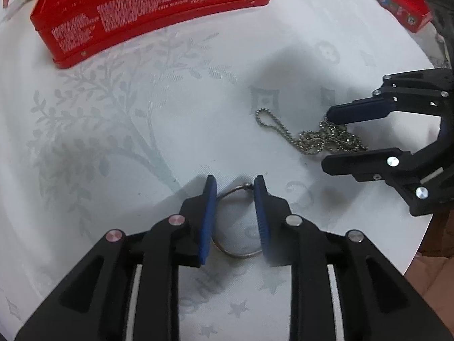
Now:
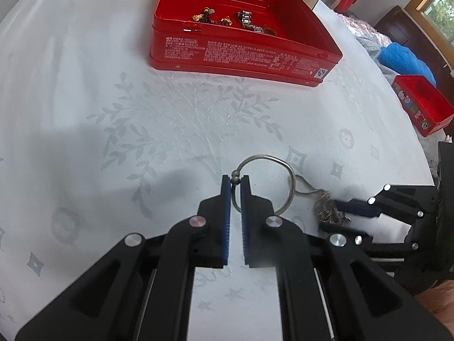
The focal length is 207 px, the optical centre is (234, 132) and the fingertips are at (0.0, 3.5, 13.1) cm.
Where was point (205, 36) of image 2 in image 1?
[89, 4]
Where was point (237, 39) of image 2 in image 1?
out of view
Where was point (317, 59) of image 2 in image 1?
out of view
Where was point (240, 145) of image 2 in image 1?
[178, 112]
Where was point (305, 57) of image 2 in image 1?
out of view
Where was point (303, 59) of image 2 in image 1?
out of view
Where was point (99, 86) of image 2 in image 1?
[19, 121]
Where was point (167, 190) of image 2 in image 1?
[107, 211]
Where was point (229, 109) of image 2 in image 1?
[153, 72]
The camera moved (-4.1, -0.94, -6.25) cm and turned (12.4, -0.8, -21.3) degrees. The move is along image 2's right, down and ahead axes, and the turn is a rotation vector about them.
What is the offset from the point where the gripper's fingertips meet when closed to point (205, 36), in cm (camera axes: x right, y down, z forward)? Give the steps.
Same point in image 1: (89, 4)
Lens distortion: too large to triangulate
Depth ≈ 19.1 cm
Right of the camera ≈ -3.0 cm
Down from the camera ≈ -9.7 cm
Offset = (right, down, depth) − fingertips = (-3.0, -9.7, 19.1) − (0.0, 3.5, 13.1) = (-3.0, -13.2, 6.0) cm
Between the fingers? no
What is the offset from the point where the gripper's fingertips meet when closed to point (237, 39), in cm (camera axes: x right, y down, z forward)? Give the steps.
Same point in image 1: out of view, so can't triangulate
Depth ≈ 20.2 cm
Right of the camera ≈ 0.3 cm
Down from the camera ≈ -9.7 cm
Offset = (right, down, depth) − fingertips = (0.3, -9.7, 20.2) − (0.0, 3.5, 13.1) = (0.3, -13.2, 7.1) cm
Between the fingers? no
